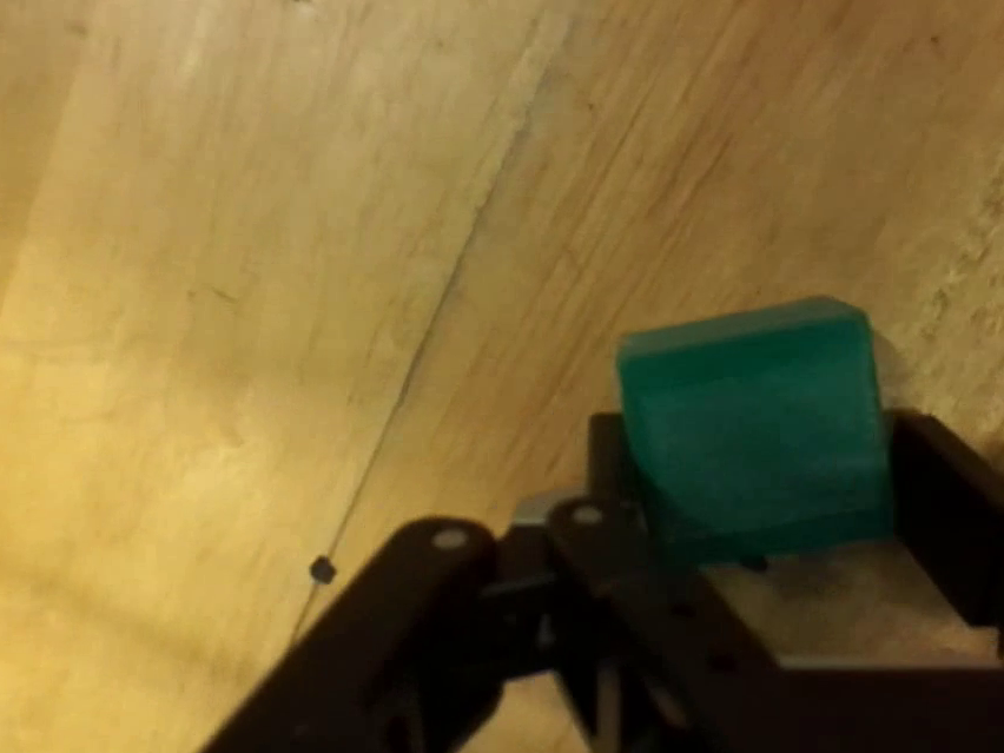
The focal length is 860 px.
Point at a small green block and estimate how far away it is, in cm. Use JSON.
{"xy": [755, 430], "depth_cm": 14.3}
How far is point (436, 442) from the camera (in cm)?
17.8
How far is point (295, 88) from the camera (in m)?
0.167
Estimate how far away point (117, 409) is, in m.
0.181
